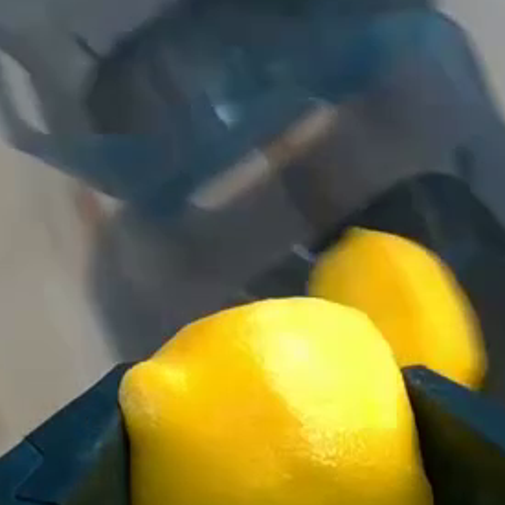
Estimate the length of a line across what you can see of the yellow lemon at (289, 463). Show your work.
True size ≈ 4.3 cm
Edge pixels: (133, 480), (418, 450)
Apparent size = √((418 − 133)² + (480 − 450)²) = 287 px
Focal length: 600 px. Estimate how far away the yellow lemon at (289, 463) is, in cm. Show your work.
Distance = focal length × true size / apparent size = 600 × 4.3 / 287 = 9.0 cm
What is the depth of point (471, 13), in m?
0.261
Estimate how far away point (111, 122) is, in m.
0.326
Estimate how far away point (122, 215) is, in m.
0.308
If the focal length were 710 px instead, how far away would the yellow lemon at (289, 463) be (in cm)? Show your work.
Distance = focal length × true size / apparent size = 710 × 4.3 / 287 = 10.6 cm
